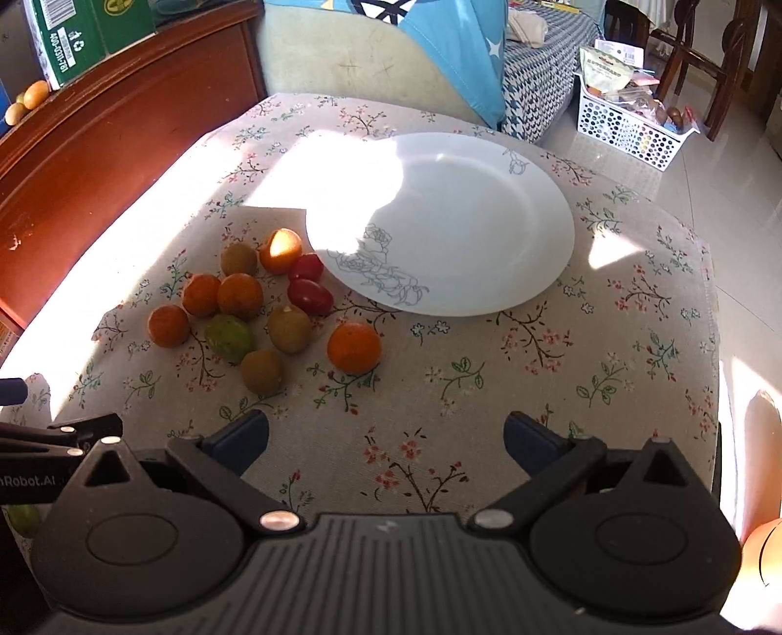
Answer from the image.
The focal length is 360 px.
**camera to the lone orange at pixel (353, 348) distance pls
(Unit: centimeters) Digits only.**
19.6

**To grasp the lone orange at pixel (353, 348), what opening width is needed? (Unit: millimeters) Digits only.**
30

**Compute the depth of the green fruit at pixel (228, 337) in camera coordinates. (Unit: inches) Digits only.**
8.1

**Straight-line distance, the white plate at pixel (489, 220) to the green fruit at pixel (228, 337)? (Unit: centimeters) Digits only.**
20.4

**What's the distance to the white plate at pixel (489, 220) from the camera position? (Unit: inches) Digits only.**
10.4

